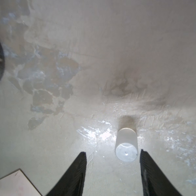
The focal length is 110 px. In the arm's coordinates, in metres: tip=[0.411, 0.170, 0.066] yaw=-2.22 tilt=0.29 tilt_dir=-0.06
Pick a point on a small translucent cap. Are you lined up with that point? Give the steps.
Small translucent cap: pixel (126, 145)
Going straight down, the gripper lands at: (116, 141)
Gap right in the picture: about 0.011 m
Gap up in the picture: about -0.001 m
Picture right, in the arm's axes = (cos(yaw), sin(yaw)) = (cos(-2.22), sin(-2.22)) = (-0.605, -0.797)
Picture up, in the arm's axes = (-sin(yaw), cos(yaw)) = (0.797, -0.605)
Move = gap right * picture right + gap up * picture up = 0.011 * (-0.605, -0.797) + (-0.001) * (0.797, -0.605) = (-0.007, -0.008) m
Target = tip + move = (0.411, 0.170) + (-0.007, -0.008) = (0.404, 0.162) m
Length of the move = sqrt((-0.007)^2 + (-0.008)^2) = 0.011 m
Lined up (within 0.02 m)? 0.011 < 0.02, so yes
